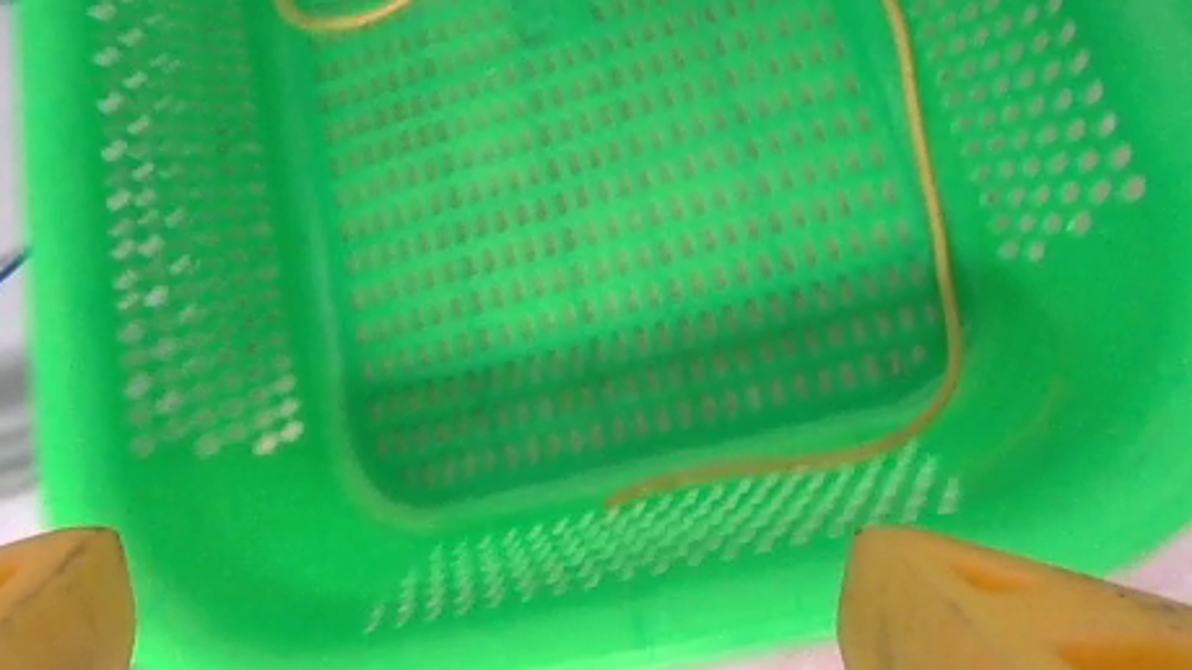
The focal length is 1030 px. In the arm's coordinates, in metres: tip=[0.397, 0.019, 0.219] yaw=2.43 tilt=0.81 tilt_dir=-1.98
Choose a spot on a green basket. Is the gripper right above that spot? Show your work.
Green basket: at (1182, 157)
Where the gripper would land: (668, 548)
Gap right in the image ≈ 0.102 m
Gap up in the image ≈ 0.069 m
Image right, in the arm's axes = (cos(yaw), sin(yaw)) = (cos(2.43), sin(2.43)) = (-0.757, 0.653)
Image up, in the arm's axes = (-sin(yaw), cos(yaw)) = (-0.653, -0.757)
Move = gap right × image right + gap up × image up = 0.102 × (-0.757, 0.653) + 0.069 × (-0.653, -0.757) = (-0.122, 0.014) m
Goal = tip + move = (0.397, 0.019) + (-0.122, 0.014) = (0.275, 0.033) m
Distance to move = √((-0.122)² + 0.014²) = 0.123 m
Lined up (within 0.02 m)? 0.123 ≥ 0.02, so no
